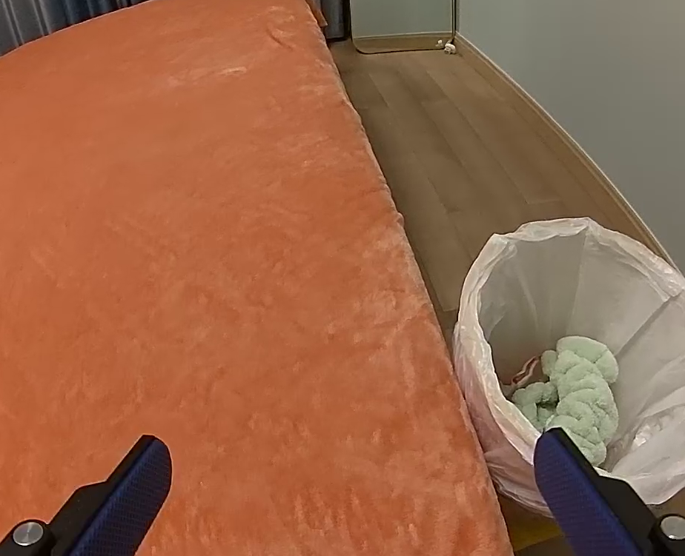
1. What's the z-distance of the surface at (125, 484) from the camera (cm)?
~7.6 cm
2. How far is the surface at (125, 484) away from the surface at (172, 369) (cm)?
~27.8 cm
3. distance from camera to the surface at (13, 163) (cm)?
~58.9 cm
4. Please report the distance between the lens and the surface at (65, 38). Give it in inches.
~41.6 in
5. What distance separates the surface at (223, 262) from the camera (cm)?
~40.7 cm
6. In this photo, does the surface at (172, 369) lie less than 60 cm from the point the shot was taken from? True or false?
true
